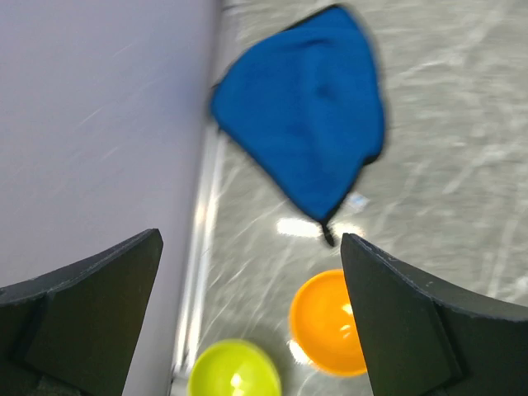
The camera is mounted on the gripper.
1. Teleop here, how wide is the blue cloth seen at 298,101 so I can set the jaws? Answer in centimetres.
22.4 centimetres
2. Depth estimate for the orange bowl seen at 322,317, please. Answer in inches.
15.4 inches
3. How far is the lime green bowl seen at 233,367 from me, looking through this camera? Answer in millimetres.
405 millimetres
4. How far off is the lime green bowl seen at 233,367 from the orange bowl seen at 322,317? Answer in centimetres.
13.0 centimetres
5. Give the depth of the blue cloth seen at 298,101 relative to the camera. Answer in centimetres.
47.1 centimetres
